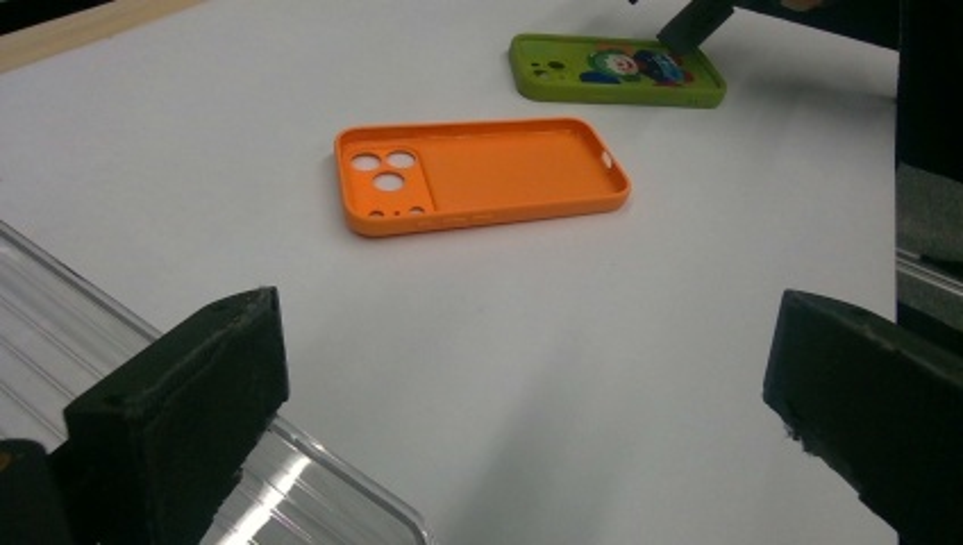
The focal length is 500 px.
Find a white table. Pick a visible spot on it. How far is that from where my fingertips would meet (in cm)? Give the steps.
Where the fingertips would meet: pixel (523, 305), depth ≈ 11.4 cm
White table: pixel (705, 296), depth ≈ 23.7 cm
Forward = object depth − fingertip depth = 23.7 − 11.4 = 12.3 cm
Right of the fingertips ≈ 9.8 cm
Down from the fingertips ≈ 0.4 cm
Distance = √(forward² + right² + down²) = √(12.3² + 9.8² + 0.4²) = 15.7 cm
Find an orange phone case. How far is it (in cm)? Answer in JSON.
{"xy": [484, 173], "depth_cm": 27.3}
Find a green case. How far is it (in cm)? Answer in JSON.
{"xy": [612, 69], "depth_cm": 35.1}
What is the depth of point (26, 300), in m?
0.197
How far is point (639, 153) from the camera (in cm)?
30.7
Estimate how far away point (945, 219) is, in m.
1.259
